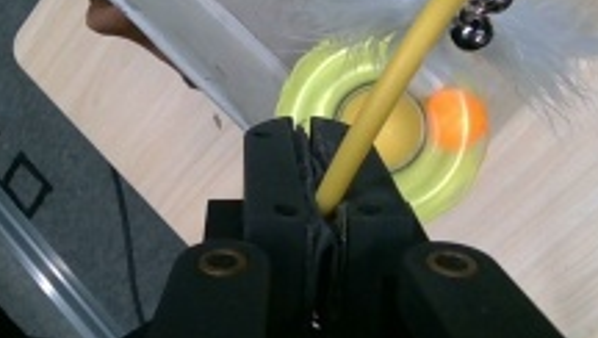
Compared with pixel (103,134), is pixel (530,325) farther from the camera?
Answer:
No
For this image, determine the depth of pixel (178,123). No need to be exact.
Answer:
568 mm
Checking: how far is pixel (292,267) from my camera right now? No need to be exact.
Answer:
88 mm
